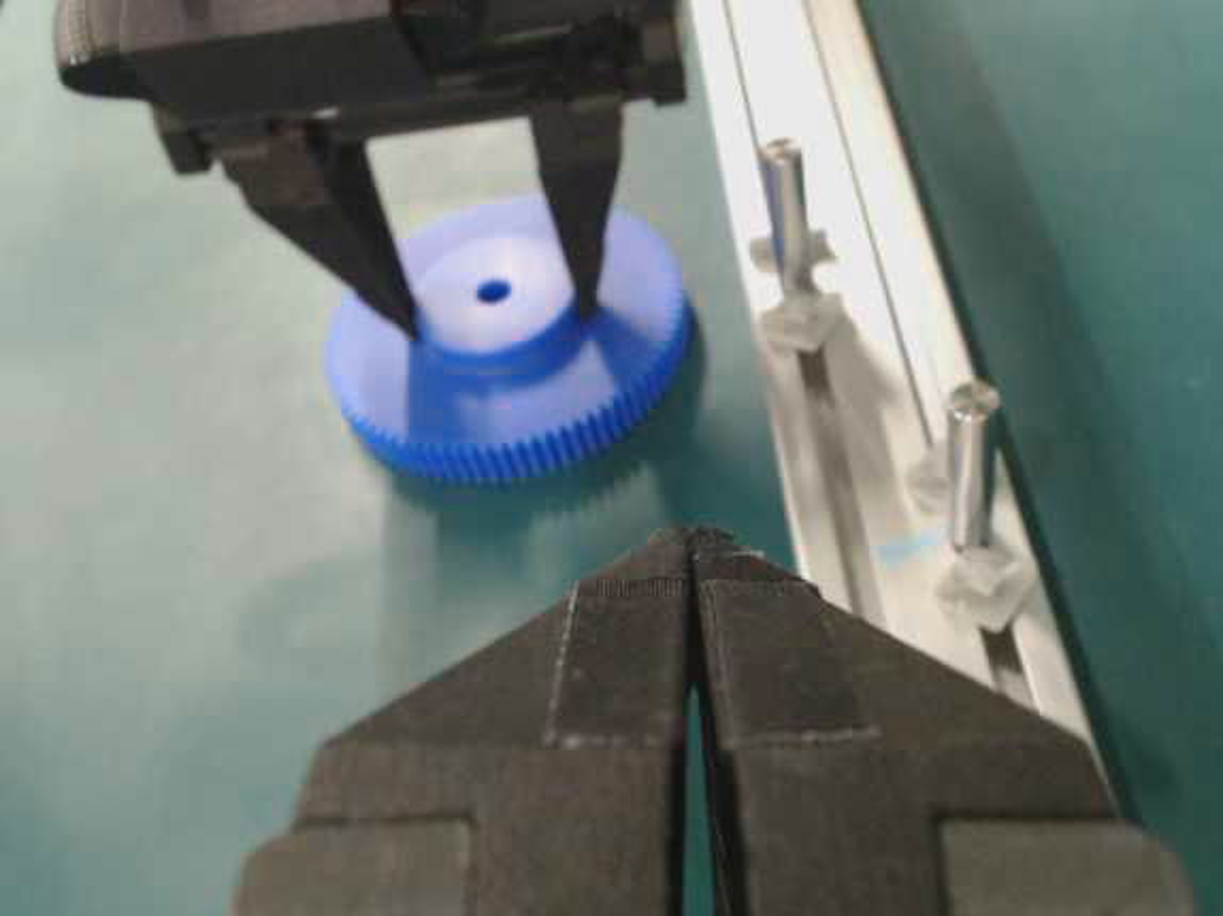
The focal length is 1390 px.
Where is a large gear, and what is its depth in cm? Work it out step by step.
Pixel: (514, 388)
Endpoints: (337, 398), (681, 284)
Apparent size = √((681 − 337)² + (398 − 284)²) = 362 px
True size ≈ 11.7 cm
Depth = focal length × true size / apparent size = 1390 × 11.7 / 362 = 44.9 cm
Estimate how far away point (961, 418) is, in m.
0.313
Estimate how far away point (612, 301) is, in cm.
45.3
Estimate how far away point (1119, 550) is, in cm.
38.0
